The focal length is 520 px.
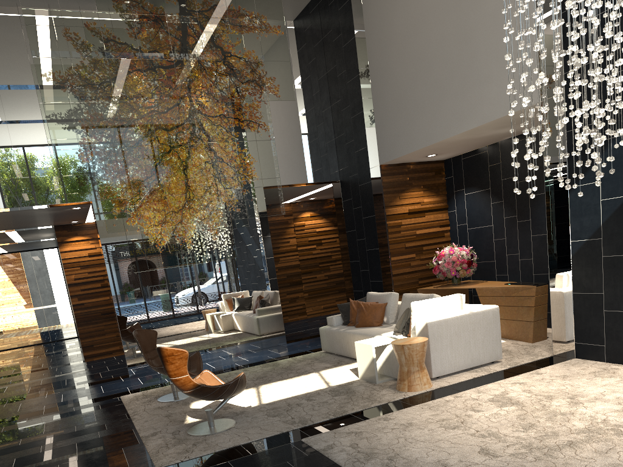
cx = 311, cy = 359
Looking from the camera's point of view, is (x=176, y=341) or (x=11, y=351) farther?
(x=11, y=351)

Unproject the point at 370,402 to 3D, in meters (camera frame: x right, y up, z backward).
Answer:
(0.60, -0.44, -5.34)

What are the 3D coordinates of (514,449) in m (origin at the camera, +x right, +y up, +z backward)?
(1.45, -0.64, -3.74)

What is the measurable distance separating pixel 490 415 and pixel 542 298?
3128 millimetres

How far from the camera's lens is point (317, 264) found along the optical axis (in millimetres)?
12935

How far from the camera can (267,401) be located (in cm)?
591

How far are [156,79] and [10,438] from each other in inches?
204

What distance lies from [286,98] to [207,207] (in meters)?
2.16

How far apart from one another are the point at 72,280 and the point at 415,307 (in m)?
7.78

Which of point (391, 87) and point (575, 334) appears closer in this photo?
point (575, 334)

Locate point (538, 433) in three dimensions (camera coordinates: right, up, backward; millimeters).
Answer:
(1712, -561, -3953)

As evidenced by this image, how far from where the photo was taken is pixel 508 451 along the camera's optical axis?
3.72m

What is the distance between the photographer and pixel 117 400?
7069mm

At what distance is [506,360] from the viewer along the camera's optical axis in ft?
20.4

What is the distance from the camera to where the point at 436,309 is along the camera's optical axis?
19.6 ft

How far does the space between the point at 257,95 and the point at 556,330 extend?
5.53 meters

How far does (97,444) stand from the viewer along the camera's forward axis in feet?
17.3

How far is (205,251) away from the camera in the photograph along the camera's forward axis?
7926 millimetres

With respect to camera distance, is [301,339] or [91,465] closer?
[91,465]

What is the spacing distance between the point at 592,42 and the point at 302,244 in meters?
8.22

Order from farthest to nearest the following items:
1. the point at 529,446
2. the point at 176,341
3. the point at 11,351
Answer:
the point at 11,351, the point at 176,341, the point at 529,446

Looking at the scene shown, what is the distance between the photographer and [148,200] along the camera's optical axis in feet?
24.6

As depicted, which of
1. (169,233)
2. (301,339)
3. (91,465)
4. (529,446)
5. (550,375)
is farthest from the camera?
(301,339)
